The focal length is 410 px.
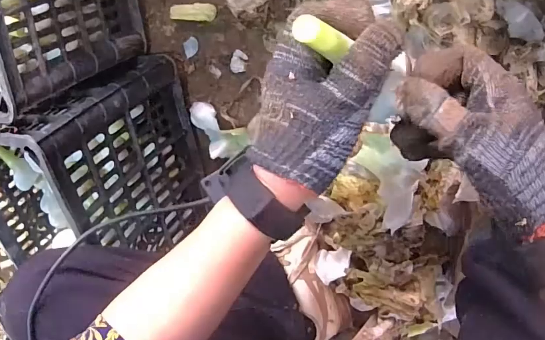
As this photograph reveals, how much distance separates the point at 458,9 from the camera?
11.83 inches

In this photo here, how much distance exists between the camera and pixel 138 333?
23.2 centimetres

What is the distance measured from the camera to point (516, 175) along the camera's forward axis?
190 mm

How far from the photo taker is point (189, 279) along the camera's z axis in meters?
0.24

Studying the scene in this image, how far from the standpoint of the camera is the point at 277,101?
23.7cm

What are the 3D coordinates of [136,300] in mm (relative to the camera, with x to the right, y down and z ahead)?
(-88, 84, 244)

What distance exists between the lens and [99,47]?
44.1 centimetres

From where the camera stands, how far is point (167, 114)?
518 millimetres

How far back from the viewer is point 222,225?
0.25 m

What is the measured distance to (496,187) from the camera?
0.645ft
